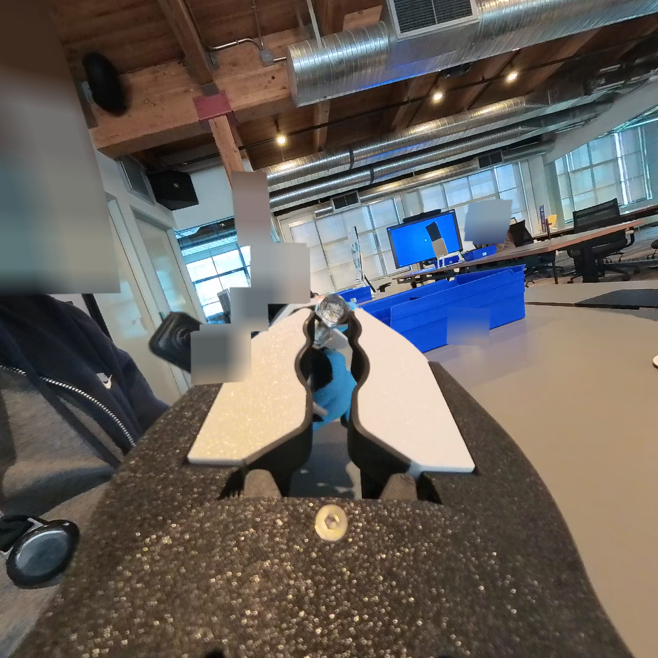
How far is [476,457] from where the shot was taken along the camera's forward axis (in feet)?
0.217

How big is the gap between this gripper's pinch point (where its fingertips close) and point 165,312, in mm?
3598

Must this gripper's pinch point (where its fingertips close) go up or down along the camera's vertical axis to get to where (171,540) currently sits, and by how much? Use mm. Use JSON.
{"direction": "down", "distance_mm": 44}

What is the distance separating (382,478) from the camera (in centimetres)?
7.2

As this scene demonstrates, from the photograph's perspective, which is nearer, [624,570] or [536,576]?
[536,576]

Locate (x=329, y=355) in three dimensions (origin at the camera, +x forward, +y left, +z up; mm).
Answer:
(245, -1, -24)

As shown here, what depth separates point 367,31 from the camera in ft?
7.176

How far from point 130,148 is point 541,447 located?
391.5 centimetres

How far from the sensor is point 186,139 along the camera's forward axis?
3.489 m

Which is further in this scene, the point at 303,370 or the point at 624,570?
the point at 624,570

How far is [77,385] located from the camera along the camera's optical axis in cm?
28.1

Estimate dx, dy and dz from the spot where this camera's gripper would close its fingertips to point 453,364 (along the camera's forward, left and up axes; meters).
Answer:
(0.282, -0.191, -0.063)

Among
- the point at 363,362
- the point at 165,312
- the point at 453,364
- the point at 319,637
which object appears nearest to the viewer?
the point at 319,637

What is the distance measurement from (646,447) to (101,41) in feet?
12.610

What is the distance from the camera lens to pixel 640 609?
0.116 m

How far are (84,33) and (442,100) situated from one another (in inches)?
169.23

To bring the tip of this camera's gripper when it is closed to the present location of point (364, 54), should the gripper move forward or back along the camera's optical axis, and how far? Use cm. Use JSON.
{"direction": "forward", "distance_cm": 208.2}

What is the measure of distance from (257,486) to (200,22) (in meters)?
3.703

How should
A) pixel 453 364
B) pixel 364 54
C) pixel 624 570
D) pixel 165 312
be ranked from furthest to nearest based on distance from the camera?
pixel 165 312
pixel 364 54
pixel 453 364
pixel 624 570

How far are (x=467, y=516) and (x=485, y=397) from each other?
0.979 ft

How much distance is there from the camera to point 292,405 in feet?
0.253

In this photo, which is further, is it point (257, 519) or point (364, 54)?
point (364, 54)

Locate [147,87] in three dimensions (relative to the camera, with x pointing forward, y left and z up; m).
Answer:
(2.638, 1.737, 2.311)

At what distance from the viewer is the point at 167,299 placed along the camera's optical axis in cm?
337.8

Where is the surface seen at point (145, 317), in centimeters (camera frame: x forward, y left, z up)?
(289.6, 192.5, 12.4)

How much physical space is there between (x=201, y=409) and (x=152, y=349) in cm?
19.4

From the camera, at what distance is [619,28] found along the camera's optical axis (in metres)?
3.722
